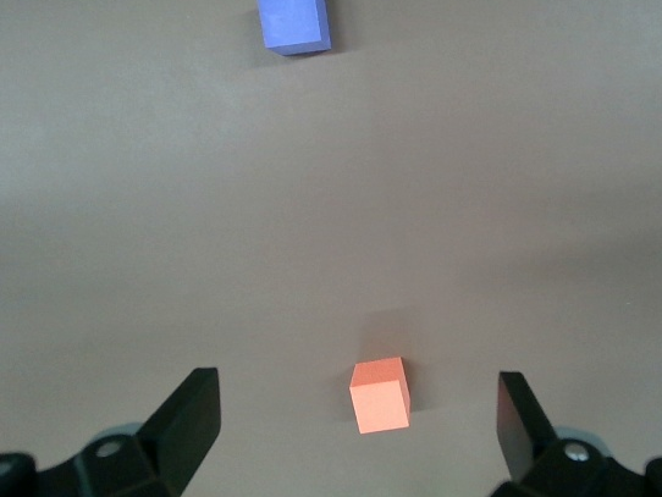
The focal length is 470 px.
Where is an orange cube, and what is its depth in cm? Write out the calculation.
Pixel: (380, 393)
Edges: (374, 361), (385, 429)
Apparent size = √((385 − 374)² + (429 − 361)²) = 69 px
Actual size ≈ 8.2 cm
Depth = focal length × actual size ÷ apparent size = 470 × 8.2 ÷ 69 = 55.9 cm
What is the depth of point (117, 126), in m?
0.567
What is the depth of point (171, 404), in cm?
12.6
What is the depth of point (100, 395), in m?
0.638
